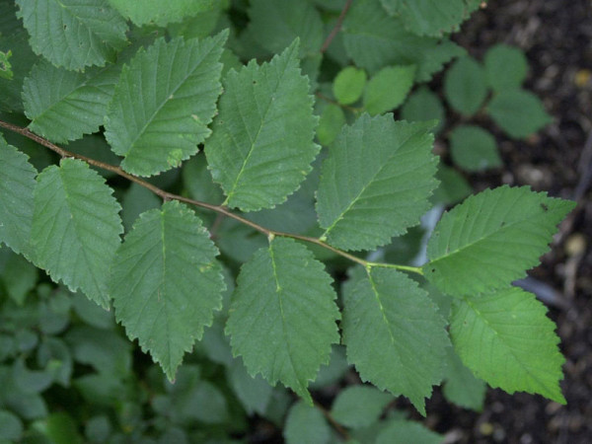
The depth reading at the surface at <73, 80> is 42 cm.
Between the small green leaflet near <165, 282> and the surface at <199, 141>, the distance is 6 cm.
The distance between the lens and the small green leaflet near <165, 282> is 40 cm.
